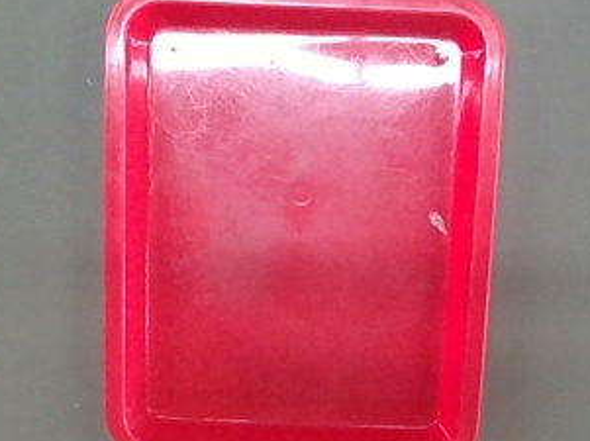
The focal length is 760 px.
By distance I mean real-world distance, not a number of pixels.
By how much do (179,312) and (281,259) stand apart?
0.277ft

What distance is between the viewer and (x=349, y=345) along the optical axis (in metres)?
0.554

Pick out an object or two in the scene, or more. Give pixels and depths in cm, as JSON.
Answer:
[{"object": "tray", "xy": [130, 242], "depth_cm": 53.1}]

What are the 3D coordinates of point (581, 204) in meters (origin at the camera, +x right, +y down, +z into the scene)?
(0.206, -0.011, 0.537)

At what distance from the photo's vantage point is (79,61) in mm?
541

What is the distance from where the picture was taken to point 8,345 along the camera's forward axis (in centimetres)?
56.7

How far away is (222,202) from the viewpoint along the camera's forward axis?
0.547 m

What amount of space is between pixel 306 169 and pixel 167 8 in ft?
0.470

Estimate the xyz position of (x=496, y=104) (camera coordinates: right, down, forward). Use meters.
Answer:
(0.135, -0.077, 0.506)

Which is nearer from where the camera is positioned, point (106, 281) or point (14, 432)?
point (106, 281)

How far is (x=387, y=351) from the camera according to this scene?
0.553 metres

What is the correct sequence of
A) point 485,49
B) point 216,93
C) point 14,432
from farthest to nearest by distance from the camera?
point 14,432 > point 216,93 > point 485,49

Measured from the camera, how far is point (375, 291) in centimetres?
54.9

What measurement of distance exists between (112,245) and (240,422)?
0.530ft

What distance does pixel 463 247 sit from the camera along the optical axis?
0.531 meters

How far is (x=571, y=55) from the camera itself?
1.725 feet

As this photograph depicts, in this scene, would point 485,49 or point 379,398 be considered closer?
point 485,49

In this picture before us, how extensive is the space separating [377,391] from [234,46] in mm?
269
